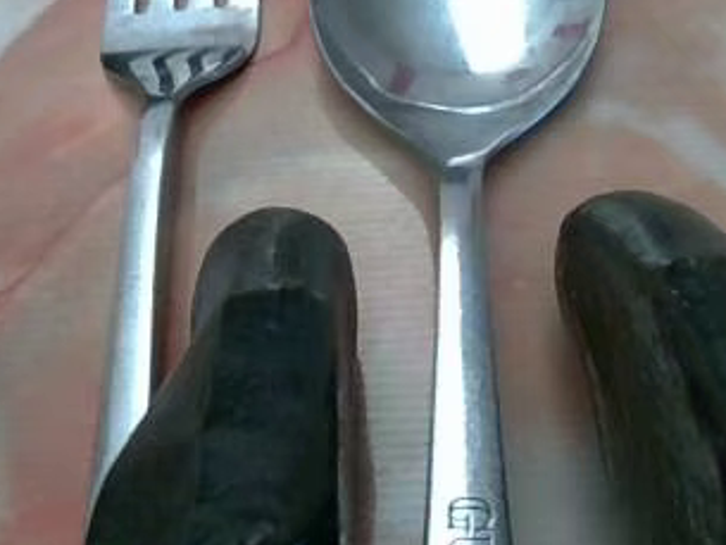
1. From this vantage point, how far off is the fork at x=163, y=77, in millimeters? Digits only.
140
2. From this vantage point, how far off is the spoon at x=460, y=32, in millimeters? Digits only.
133
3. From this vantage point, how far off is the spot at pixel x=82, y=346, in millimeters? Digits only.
115
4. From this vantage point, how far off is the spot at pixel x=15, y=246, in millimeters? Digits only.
126
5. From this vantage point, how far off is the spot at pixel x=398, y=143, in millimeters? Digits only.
132
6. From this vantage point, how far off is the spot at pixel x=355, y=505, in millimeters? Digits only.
99
